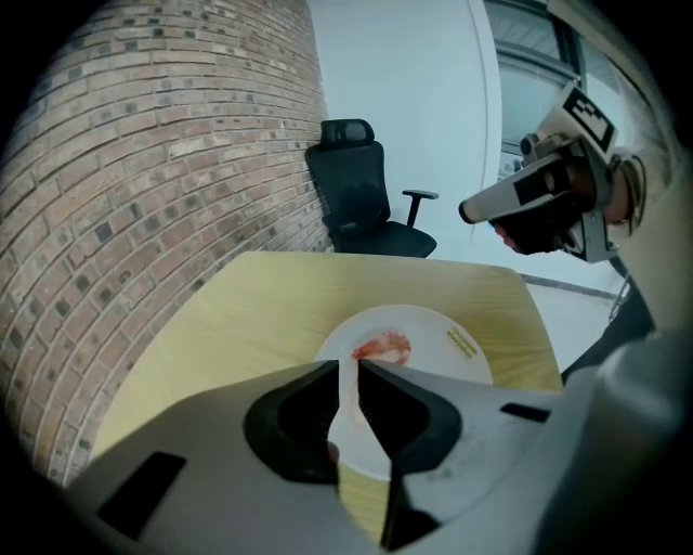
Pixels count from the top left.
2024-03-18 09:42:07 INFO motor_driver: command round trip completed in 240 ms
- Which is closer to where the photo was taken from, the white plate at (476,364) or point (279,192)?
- the white plate at (476,364)
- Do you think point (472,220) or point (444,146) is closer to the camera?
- point (472,220)
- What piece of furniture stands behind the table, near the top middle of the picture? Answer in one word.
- Chair
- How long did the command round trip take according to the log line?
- 240 ms
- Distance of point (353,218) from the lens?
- 38.4 inches
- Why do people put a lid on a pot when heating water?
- A lid traps heat and steam, so the water boils sooner.
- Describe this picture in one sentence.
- A gripper with black fingertips reaches over a yellow table holding a stained white plate, with an office chair and a brick wall behind and another handheld device on the right.
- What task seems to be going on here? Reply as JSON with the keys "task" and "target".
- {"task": "possibly cleaning or handling a stained dish", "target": "plate"}
